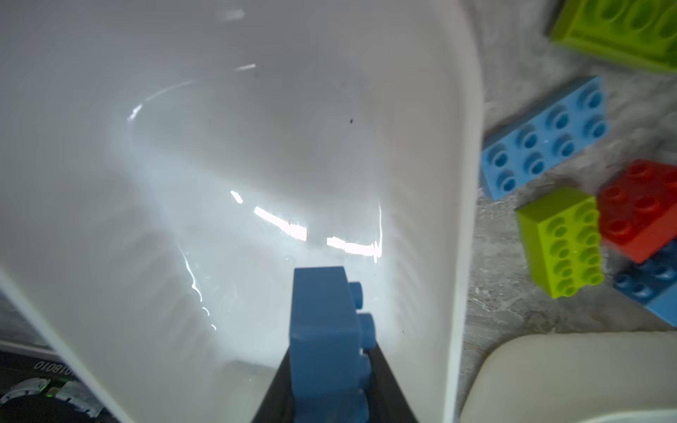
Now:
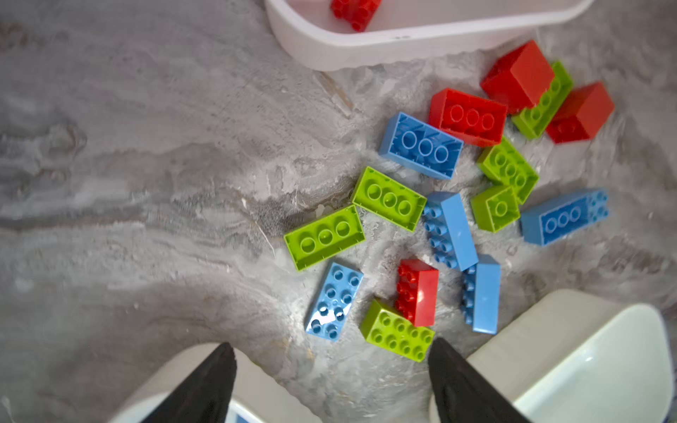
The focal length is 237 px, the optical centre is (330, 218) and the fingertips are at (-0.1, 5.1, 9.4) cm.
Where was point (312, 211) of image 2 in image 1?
out of view
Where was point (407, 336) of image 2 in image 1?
[575, 257]
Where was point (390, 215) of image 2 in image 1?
out of view
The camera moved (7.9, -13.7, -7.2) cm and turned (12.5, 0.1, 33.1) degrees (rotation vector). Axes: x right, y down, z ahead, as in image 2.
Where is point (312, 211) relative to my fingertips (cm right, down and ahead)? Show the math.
Match in image 1: out of view, so can't triangulate
Estimated depth ≈ 20.5 cm
Right of the camera = (x - centre x) * depth / focal length = (312 - 330) * 20.5 / 237 = -1.6 cm
Down from the camera = (y - centre y) * depth / focal length = (211 - 218) * 20.5 / 237 = -0.6 cm
Offset = (right, down, depth) - fingertips = (-1.6, -0.6, 20.5) - (-0.1, 5.1, 9.4) = (-1.5, -5.7, 11.1) cm
Between the fingers? no
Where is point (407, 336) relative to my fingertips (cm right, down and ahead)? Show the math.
Match in image 1: (575, 257)
Lens distortion: small
Corrected for the turn = (575, 257) rotated by (-12.5, -0.1, -33.1) degrees = (569, 166)
Parallax in y = 166 - 336 = -170 px
Pixels from centre = 166 - 218 = -52 px
Depth = (focal length * move down - pixels from centre * move ahead) / parallax = (237 * (-13.7) - (-52) * (-7.2)) / (-170) = (-3246.9 - 374.4) / (-170) = -3621.3 / (-170) = 21.3 cm
Right of the camera ≈ 6.9 cm
Down from the camera ≈ 9.9 cm
Offset = (right, down, depth) - fingertips = (6.9, 9.9, 21.3) - (-0.1, 5.1, 9.4) = (7.0, 4.8, 11.9) cm
Between the fingers? no
